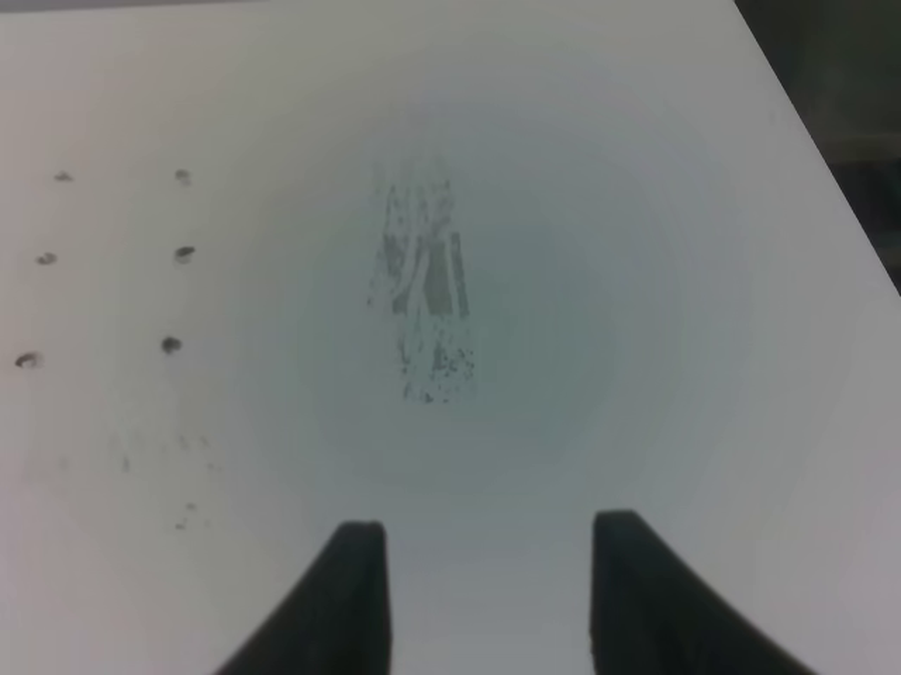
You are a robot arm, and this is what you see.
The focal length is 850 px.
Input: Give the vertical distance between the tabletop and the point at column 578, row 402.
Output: 0 centimetres.
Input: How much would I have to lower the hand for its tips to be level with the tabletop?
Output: 24 centimetres.
